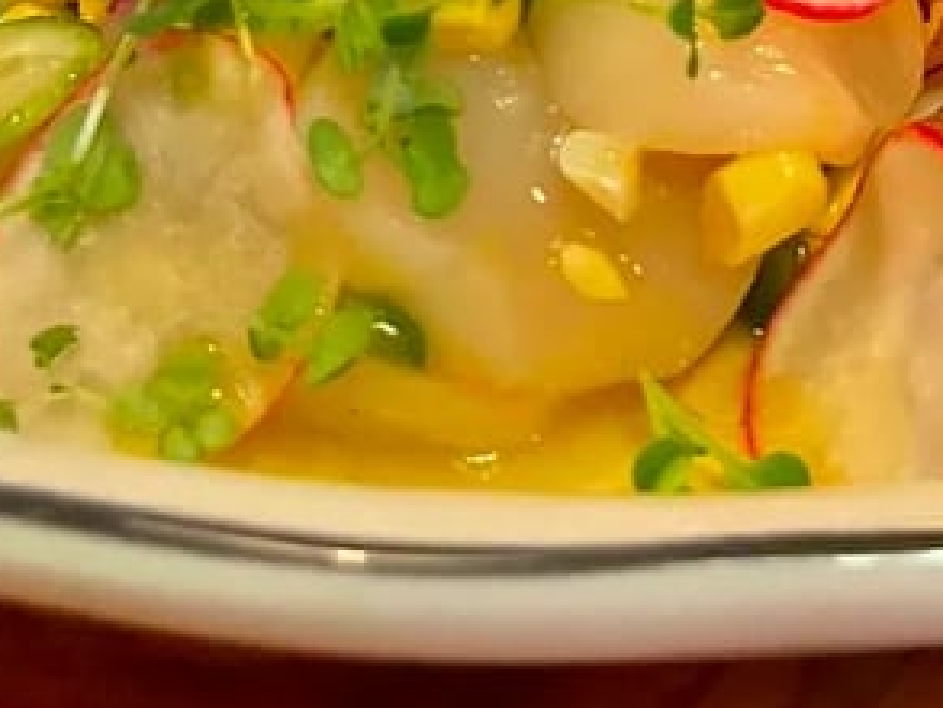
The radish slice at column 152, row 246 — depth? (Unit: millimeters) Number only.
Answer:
343
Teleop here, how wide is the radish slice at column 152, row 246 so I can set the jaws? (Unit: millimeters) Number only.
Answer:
39
